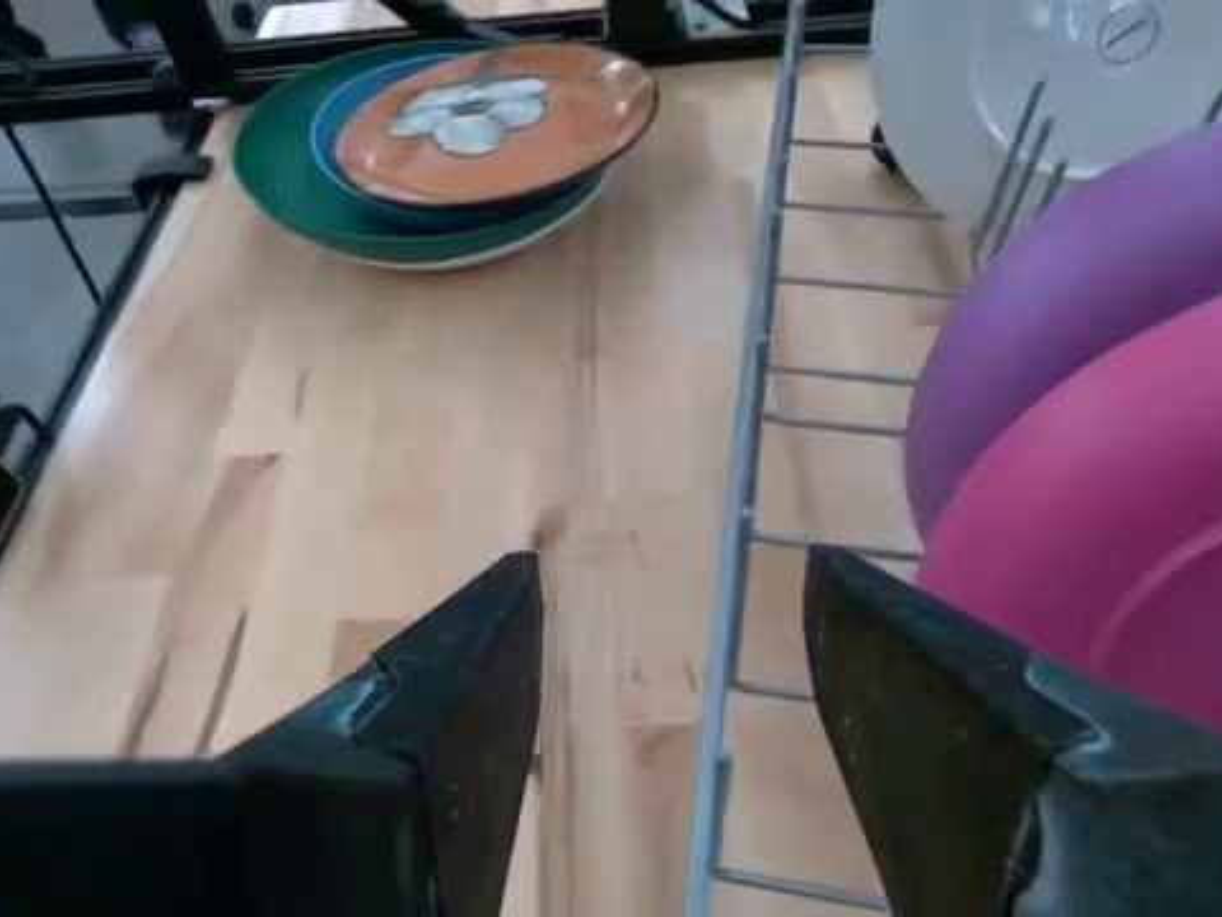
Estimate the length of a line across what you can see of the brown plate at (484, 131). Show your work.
True size ≈ 20.7 cm
Edges: (337, 157), (656, 94)
Size in the image = √((656 − 337)² + (157 − 94)²) = 325 px
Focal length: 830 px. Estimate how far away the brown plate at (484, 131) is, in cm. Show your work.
Depth = focal length × true size / size in the image = 830 × 20.7 / 325 = 52.9 cm
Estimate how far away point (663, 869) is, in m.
0.31
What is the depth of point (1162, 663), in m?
0.19
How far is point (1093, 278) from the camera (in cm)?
22.5
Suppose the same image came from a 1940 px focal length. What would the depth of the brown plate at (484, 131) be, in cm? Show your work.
Depth = focal length × true size / size in the image = 1940 × 20.7 / 325 = 123.6 cm
